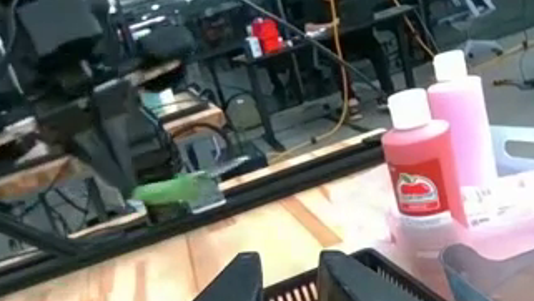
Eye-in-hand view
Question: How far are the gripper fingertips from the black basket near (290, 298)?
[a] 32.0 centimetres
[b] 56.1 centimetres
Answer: [a] 32.0 centimetres

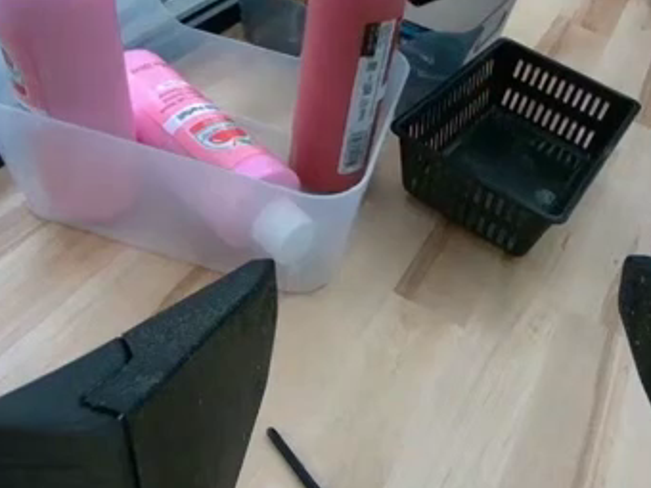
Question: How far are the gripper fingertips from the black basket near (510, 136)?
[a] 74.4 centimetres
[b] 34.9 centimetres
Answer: [b] 34.9 centimetres

